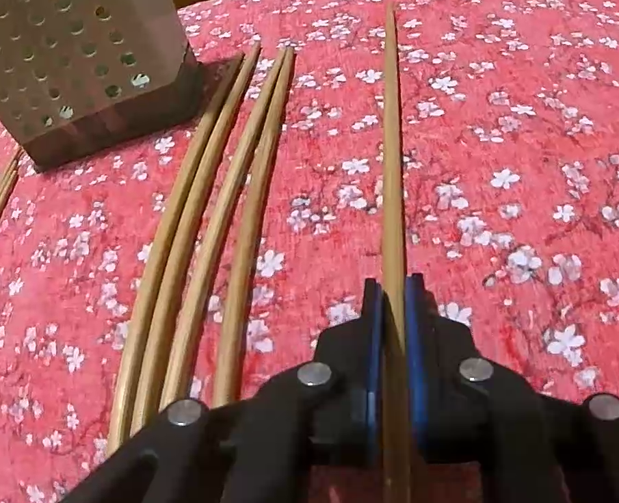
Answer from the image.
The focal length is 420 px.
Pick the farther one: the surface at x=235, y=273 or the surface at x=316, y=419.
The surface at x=235, y=273 sits farther back.
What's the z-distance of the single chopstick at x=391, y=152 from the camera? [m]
That's 0.161 m.
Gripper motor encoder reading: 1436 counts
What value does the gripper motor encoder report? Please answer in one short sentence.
The gripper motor encoder reports 1436 counts.
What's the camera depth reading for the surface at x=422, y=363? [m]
Looks like 0.085 m.
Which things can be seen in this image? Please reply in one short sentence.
The image shows several thin wooden sticks resembling chopsticks, a perforated metallic-looking holder, a floral cloth and a black gripper.
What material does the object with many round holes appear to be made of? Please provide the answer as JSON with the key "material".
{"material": "metal"}
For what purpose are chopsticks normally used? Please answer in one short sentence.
Chopsticks are normally used for picking up and eating food.
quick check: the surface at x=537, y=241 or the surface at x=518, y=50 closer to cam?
Should be the surface at x=537, y=241.
